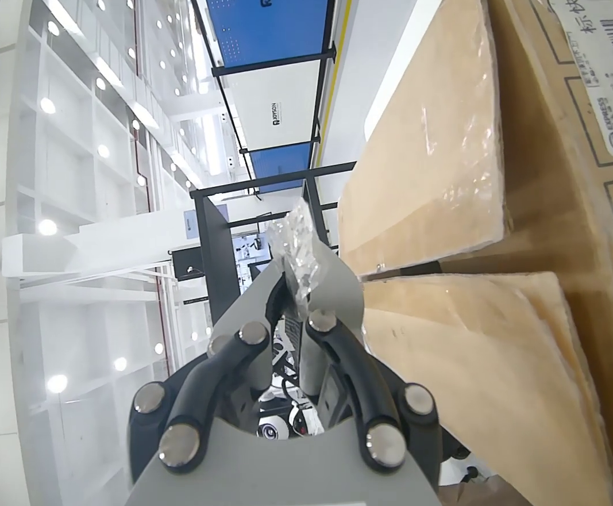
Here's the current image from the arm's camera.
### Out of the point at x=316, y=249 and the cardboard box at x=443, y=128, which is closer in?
The point at x=316, y=249

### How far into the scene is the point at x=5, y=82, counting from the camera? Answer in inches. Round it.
89 inches

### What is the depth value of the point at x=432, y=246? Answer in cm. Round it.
15 centimeters

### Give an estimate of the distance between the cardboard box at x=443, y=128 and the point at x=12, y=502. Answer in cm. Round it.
381 centimeters

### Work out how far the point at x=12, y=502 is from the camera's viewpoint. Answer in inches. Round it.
78 inches

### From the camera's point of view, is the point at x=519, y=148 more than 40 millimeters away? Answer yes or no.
Yes

